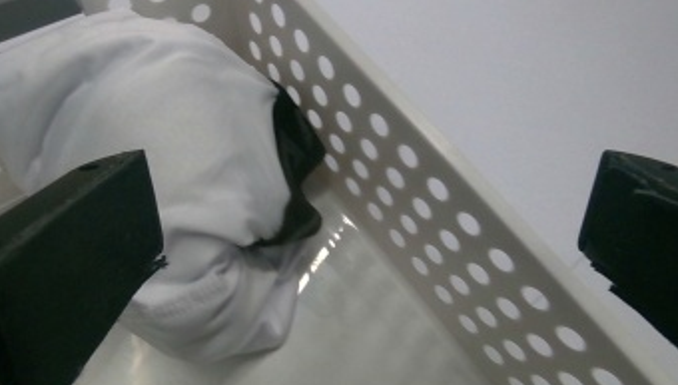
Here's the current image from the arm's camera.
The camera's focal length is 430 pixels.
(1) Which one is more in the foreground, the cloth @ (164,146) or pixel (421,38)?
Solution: The cloth @ (164,146).
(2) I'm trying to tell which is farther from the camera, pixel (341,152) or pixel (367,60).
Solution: Pixel (341,152).
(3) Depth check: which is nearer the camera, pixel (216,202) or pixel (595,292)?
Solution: Pixel (216,202).
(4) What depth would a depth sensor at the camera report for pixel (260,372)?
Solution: Around 0.175 metres.
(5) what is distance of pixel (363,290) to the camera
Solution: Around 0.195 metres.
